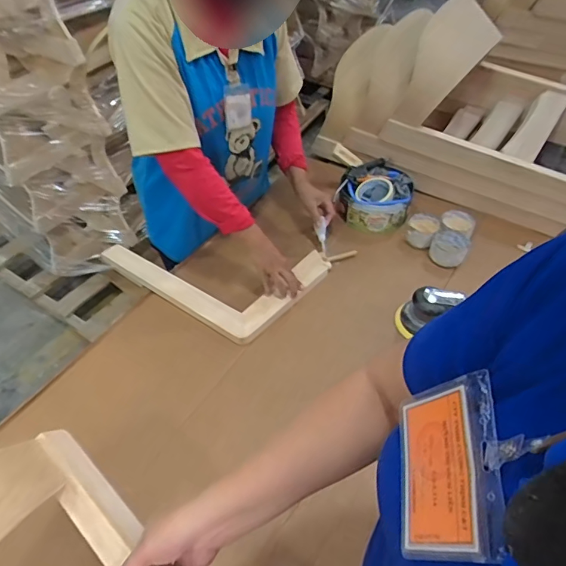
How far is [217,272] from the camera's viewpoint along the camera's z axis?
3.512 feet

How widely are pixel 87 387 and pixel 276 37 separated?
2.610ft

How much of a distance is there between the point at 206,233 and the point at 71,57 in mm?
661

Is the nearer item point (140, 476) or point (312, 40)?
point (140, 476)

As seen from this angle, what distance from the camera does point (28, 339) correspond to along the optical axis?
5.990 feet

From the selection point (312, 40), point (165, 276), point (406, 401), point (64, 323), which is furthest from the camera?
point (312, 40)

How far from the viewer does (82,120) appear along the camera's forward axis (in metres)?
1.379

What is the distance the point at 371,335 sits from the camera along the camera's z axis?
3.208ft

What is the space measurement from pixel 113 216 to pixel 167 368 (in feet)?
3.207

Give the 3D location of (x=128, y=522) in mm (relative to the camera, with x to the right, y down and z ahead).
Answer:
(-183, 283, 533)

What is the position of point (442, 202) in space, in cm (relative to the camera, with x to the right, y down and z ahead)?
(42.9, -21.6, 120.9)

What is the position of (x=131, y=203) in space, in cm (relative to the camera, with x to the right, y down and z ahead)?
(-53.7, -28.0, 159.2)

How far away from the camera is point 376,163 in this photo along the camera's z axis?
1.174 metres

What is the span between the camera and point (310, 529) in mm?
699

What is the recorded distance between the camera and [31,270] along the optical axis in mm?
1971

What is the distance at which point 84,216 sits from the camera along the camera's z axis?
1.678 m

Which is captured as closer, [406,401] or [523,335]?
[523,335]

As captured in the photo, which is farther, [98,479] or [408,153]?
[408,153]

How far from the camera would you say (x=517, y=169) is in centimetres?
101.9

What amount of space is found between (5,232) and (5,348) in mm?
492

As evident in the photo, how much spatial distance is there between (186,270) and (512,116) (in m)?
1.102

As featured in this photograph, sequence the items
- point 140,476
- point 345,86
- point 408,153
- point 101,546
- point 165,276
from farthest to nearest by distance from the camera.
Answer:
1. point 345,86
2. point 408,153
3. point 165,276
4. point 140,476
5. point 101,546

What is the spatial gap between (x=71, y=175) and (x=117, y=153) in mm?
237
